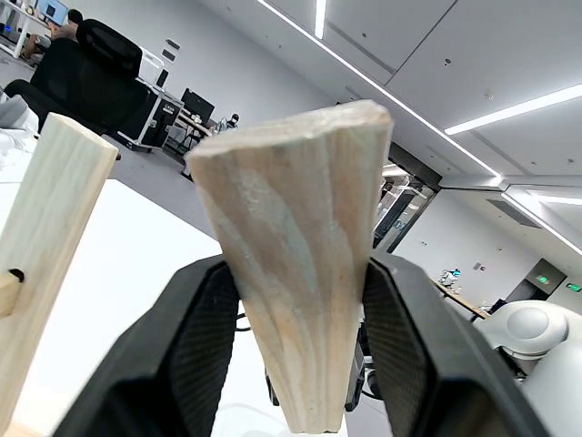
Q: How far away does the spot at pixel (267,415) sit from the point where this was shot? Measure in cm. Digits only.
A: 36.6
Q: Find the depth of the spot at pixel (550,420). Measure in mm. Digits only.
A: 231
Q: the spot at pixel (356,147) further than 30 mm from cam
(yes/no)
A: yes
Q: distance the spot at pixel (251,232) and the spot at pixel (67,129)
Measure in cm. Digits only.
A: 16.5
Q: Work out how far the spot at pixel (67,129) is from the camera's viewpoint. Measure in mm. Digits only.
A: 162
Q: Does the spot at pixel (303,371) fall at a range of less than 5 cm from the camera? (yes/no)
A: no
